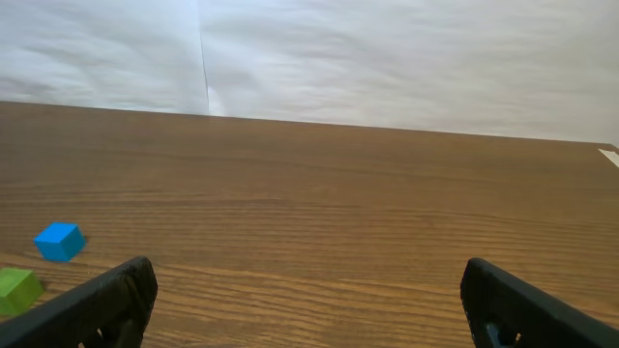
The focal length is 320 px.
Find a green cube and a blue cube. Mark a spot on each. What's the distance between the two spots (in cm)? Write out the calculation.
Green cube: pixel (17, 289), depth ≈ 25.5 cm
Blue cube: pixel (58, 240), depth ≈ 30.3 cm
Gap across the image ≈ 3.1 cm
Depth gap = 30.3 - 25.5 = 4.8 cm
Distance = √(gap across the image² + depth gap²) = √(3.1² + 4.8²) = 5.7 cm
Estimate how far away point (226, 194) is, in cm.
42.0
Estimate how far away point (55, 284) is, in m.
0.290
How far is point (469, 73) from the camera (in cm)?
56.2
